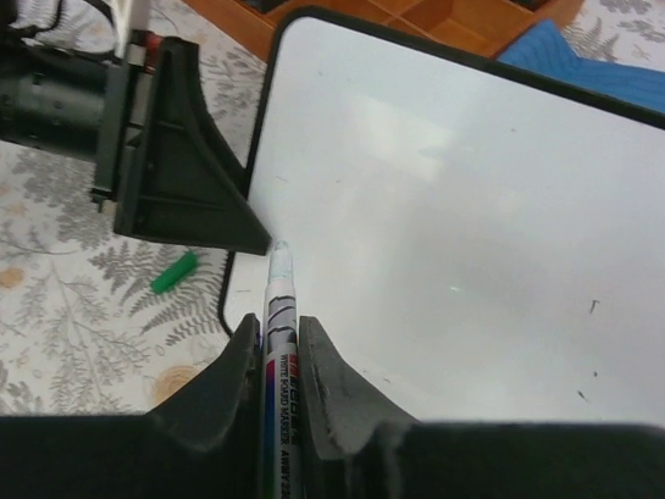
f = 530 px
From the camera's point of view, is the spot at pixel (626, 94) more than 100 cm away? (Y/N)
N
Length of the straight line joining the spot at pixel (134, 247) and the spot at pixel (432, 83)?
Just about 27.3 cm.
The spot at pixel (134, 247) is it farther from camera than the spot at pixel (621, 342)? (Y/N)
Y
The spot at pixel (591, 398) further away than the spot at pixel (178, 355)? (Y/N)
N
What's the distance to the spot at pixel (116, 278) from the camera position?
Depth: 39.6 cm.
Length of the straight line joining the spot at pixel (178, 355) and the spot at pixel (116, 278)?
Roughly 8.4 cm.
